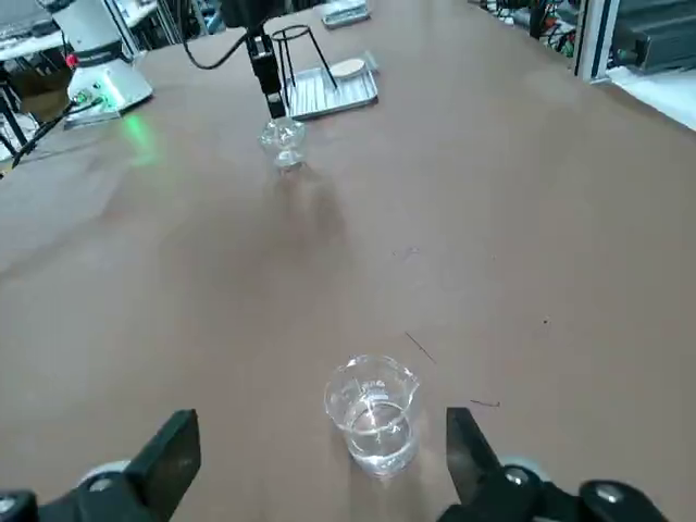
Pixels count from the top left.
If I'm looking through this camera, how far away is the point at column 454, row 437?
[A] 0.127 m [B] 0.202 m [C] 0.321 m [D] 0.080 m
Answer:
A
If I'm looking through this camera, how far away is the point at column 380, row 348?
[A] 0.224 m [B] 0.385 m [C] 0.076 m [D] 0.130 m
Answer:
B
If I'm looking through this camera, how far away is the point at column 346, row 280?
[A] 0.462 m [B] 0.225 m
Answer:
A
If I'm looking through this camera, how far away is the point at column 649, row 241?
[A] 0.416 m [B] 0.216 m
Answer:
A
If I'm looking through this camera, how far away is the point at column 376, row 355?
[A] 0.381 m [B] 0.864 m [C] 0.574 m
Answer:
A
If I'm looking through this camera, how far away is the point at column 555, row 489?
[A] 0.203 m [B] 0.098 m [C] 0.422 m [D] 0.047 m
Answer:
B
